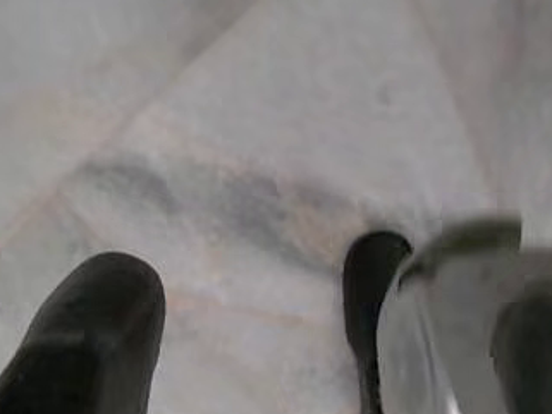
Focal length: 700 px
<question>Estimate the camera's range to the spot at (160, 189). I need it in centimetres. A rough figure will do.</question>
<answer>63 cm or so.</answer>
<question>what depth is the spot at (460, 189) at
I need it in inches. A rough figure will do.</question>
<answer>I'd estimate 25 in.</answer>
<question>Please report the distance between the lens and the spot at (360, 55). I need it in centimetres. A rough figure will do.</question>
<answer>The depth is 63 cm.</answer>
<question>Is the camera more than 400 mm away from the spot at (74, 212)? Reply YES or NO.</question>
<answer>YES</answer>
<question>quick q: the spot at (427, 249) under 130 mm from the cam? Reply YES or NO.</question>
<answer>NO</answer>
